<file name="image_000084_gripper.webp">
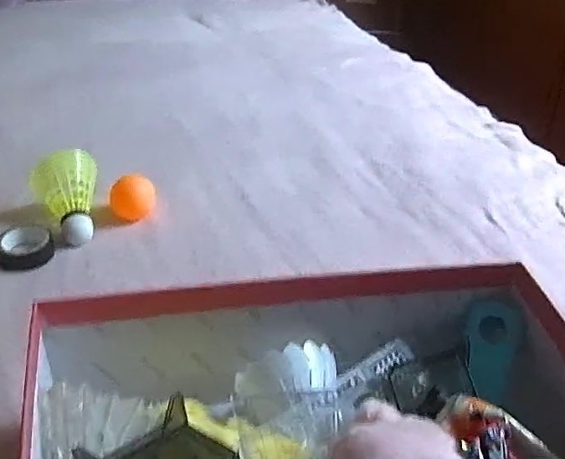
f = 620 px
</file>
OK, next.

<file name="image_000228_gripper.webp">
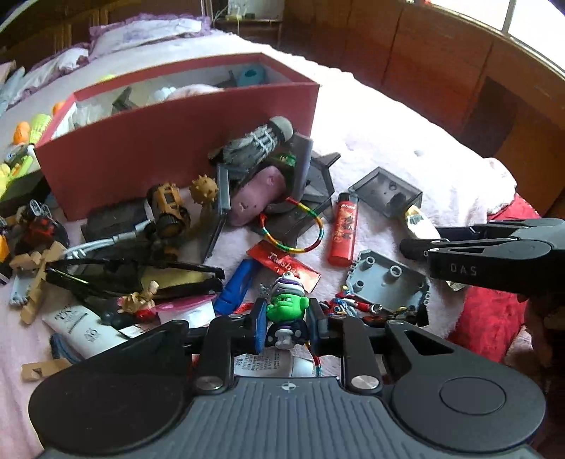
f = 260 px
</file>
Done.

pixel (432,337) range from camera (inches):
3.0
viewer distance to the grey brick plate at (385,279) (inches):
7.8
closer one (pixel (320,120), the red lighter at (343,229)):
red lighter at (343,229)
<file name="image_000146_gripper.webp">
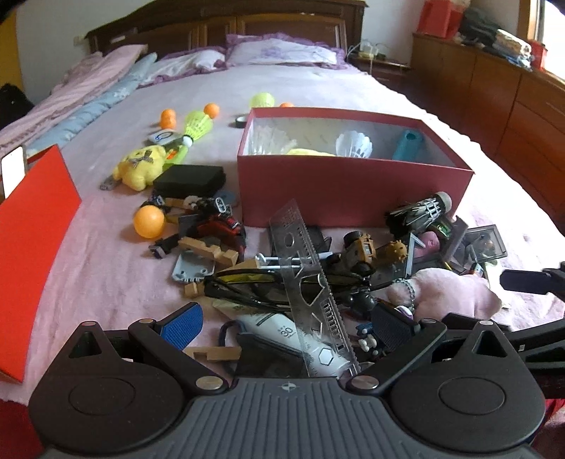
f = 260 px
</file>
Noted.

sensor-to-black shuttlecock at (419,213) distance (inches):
9.7
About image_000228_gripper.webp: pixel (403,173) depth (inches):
11.8
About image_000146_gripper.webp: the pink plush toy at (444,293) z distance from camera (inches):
6.9
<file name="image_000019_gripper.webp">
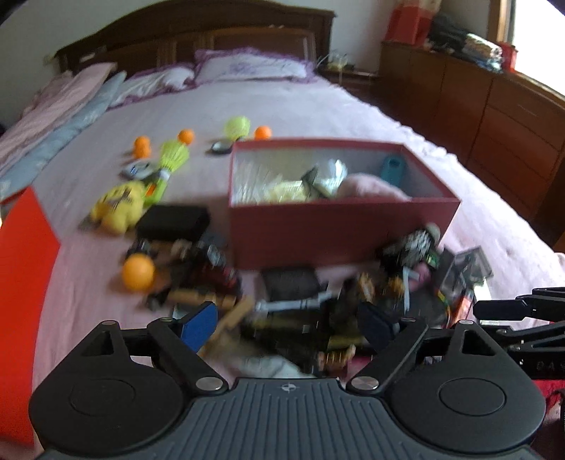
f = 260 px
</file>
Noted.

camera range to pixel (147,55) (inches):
48.9
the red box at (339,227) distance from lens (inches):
10.7
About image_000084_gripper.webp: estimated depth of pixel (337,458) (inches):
10.2
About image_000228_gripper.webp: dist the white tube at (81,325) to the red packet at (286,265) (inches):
6.1
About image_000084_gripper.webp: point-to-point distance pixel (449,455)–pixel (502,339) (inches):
4.6
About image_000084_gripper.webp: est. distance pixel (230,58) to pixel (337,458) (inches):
30.9
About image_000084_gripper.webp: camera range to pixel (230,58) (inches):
37.3
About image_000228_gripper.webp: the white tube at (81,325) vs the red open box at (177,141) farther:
red open box
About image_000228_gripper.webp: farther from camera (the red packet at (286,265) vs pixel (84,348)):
red packet at (286,265)
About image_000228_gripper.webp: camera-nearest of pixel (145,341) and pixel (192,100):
pixel (145,341)
